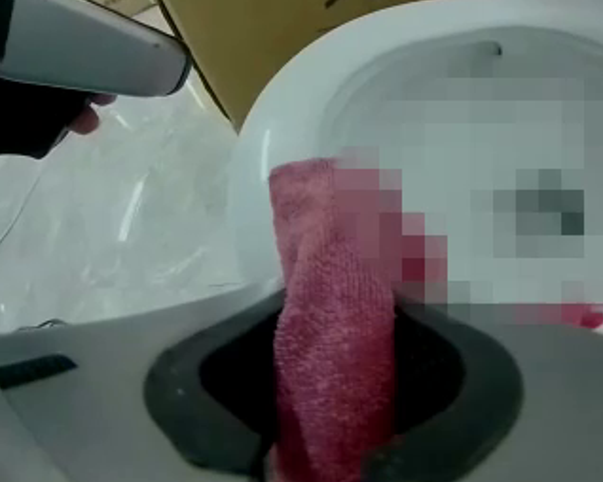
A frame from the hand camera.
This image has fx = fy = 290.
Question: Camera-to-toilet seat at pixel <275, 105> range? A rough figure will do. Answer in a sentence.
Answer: The z-distance from the camera to the toilet seat at pixel <275, 105> is 20 centimetres.

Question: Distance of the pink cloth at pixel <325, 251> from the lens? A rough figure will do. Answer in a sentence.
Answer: From the look of it, the pink cloth at pixel <325, 251> is 8 centimetres from the camera.

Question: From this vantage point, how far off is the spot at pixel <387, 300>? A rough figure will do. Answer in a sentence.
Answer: Along the camera's viewing axis, the spot at pixel <387, 300> is 8 centimetres out.

